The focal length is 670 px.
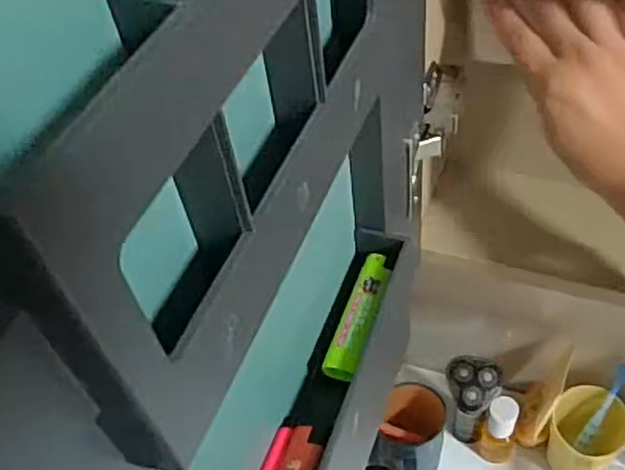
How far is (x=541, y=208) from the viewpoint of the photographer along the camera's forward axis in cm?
53.6

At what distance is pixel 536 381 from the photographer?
76.1cm

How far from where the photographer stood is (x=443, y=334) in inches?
32.10

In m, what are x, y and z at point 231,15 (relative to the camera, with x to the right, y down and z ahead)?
(-0.017, -0.048, 0.168)

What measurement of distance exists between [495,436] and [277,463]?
19.10 inches

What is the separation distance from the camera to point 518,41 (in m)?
0.40

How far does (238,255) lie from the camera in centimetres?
19.5

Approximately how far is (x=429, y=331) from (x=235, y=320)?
0.65 metres

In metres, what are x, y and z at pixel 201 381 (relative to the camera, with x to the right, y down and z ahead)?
(-0.028, 0.040, 0.182)

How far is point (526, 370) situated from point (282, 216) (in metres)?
0.63

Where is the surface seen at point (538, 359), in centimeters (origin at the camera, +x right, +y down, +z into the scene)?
(27.1, 14.9, 75.2)

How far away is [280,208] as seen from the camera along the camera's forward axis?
0.22m

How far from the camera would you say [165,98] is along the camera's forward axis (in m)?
0.15

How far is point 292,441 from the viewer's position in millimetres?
302

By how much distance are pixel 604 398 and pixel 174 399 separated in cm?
64.1

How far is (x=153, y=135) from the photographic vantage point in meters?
0.15

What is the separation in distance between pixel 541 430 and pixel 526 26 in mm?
466

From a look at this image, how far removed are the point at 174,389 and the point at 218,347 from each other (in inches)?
0.83
